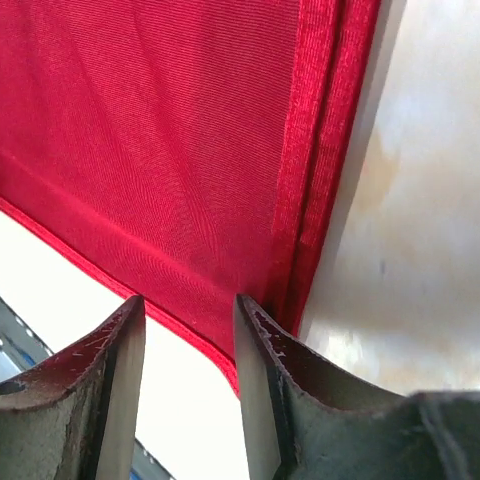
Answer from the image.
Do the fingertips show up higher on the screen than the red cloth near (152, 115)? No.
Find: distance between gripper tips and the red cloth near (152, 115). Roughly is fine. It's 6 centimetres.
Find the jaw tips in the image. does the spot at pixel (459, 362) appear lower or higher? In the image, the spot at pixel (459, 362) appears lower than the jaw tips.
